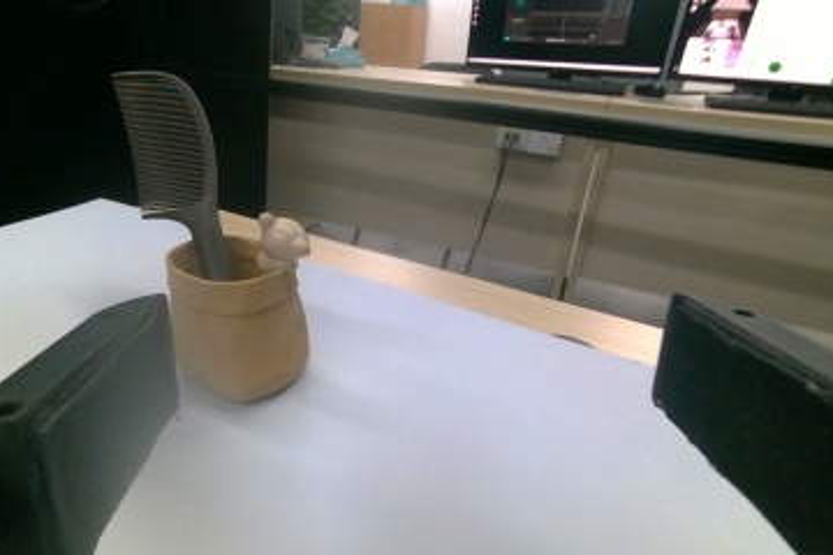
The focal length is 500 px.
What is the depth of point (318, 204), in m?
1.828
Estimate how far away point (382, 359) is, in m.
0.340
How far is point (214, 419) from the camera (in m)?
0.282
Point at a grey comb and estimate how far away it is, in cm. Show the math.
Pixel: (170, 139)
Edges: (137, 184), (216, 166)
Span in the image = sqrt((216 - 137)^2 + (184 - 166)^2) = 81 px
Physical span ≈ 4.9 cm
Depth = focal length * physical span / span in the image = 500 * 4.9 / 81 = 30.2 cm
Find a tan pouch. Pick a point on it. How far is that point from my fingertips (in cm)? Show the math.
Where the fingertips would meet: pixel (409, 306), depth ≈ 11.2 cm
Tan pouch: pixel (239, 317), depth ≈ 27.1 cm
Ahead = object depth - fingertip depth = 27.1 - 11.2 = 15.9 cm
Right of the fingertips ≈ -7.9 cm
Down from the fingertips ≈ 1.6 cm
Straight-line distance = sqrt(ahead^2 + right^2 + down^2) = sqrt(15.9^2 + (-7.9)^2 + 1.6^2) = 17.8 cm
